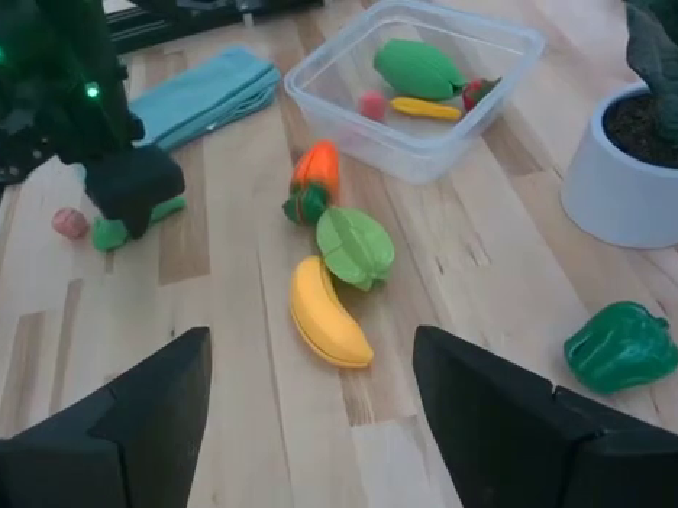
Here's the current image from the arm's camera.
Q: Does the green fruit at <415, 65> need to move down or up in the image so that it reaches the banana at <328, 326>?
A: Down
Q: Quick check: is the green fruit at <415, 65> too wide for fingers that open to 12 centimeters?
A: Nope
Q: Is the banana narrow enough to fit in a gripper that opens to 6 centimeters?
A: Yep
